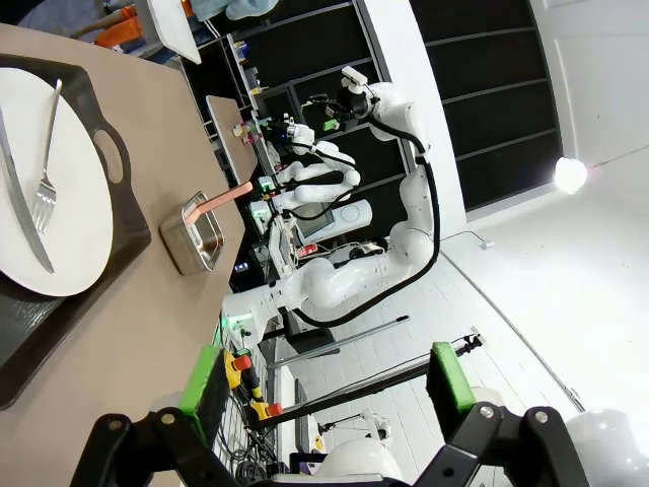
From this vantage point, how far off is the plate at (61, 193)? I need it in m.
Maybe 0.33 metres.

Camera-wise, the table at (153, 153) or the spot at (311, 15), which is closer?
It looks like the table at (153, 153) is nearer.

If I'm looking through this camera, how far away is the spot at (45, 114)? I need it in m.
Roughly 0.31 metres from the viewpoint.

